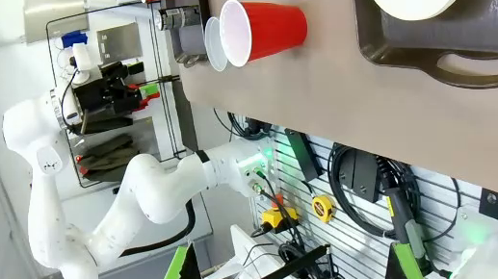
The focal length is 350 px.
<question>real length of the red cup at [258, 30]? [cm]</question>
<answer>Roughly 12.7 cm at its longest.</answer>
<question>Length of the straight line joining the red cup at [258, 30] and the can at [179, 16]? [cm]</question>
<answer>~53.4 cm</answer>
